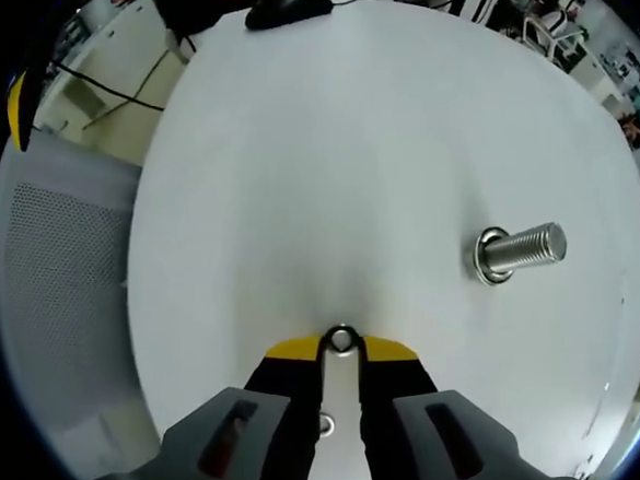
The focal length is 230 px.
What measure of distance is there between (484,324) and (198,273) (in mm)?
189

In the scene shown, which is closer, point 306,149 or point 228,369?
point 228,369

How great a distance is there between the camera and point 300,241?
13.5 centimetres

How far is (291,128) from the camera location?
15.0cm

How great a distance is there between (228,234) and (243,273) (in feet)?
0.088

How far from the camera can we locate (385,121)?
147 millimetres

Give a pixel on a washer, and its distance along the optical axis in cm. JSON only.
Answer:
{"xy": [342, 340], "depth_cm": 12.2}

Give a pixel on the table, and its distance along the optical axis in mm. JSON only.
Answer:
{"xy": [302, 133], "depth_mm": 149}

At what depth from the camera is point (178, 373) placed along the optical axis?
12.2cm

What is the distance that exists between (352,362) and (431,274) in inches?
2.73

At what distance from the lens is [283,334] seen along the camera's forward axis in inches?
4.93

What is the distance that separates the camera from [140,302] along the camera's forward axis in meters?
0.133

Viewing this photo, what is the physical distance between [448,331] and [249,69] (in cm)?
26.5

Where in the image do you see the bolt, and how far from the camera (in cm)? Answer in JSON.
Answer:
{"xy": [518, 249], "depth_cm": 8.2}

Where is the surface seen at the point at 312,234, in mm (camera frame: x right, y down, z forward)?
(-4, -3, 135)

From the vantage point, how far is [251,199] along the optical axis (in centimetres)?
14.2

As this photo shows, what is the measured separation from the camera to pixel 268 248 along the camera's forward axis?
0.135 m

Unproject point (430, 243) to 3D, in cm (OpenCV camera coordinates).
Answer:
(6.7, 0.2, 13.0)

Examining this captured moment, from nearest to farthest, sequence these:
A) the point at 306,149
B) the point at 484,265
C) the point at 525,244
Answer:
the point at 525,244, the point at 484,265, the point at 306,149

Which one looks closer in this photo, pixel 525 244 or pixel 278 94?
pixel 525 244
